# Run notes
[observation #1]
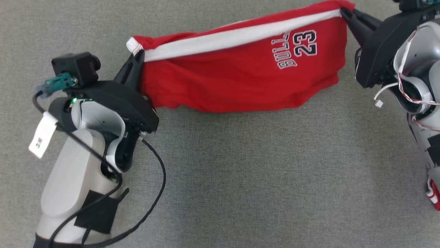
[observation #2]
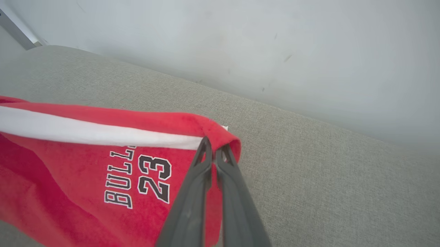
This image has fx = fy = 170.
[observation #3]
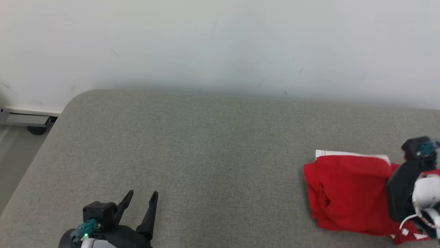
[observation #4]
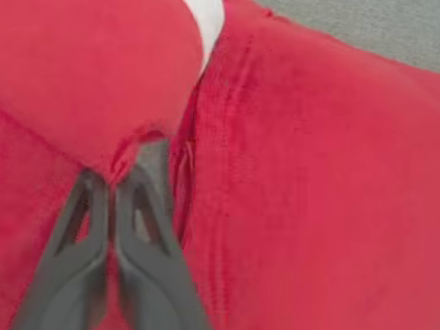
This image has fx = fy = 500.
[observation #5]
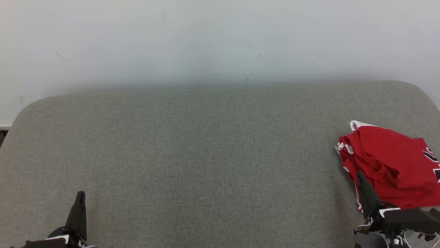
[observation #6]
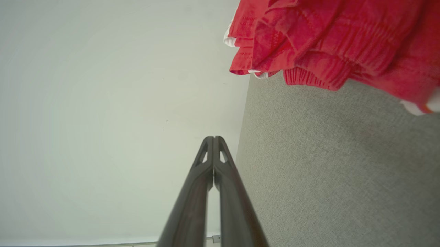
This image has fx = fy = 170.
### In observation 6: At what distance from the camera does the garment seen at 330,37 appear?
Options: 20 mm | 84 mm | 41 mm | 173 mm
84 mm

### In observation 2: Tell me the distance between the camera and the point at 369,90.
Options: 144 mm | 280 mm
280 mm

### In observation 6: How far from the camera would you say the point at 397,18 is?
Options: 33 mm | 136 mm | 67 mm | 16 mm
67 mm

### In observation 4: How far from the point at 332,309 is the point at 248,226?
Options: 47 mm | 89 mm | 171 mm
47 mm

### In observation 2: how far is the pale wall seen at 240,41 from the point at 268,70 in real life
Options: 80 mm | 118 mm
80 mm

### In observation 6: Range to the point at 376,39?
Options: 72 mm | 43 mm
72 mm

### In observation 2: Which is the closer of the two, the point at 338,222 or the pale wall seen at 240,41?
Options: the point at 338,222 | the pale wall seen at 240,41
the point at 338,222

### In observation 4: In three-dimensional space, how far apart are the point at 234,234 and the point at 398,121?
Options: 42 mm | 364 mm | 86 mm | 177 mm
86 mm

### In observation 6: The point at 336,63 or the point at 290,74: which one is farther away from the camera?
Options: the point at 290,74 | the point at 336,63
the point at 290,74

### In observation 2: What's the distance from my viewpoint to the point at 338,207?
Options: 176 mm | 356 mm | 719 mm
176 mm

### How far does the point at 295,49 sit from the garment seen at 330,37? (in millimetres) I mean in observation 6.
18 mm

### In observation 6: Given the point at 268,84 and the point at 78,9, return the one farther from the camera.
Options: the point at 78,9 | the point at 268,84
the point at 78,9

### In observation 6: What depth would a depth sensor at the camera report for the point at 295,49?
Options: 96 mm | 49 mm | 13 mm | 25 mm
96 mm

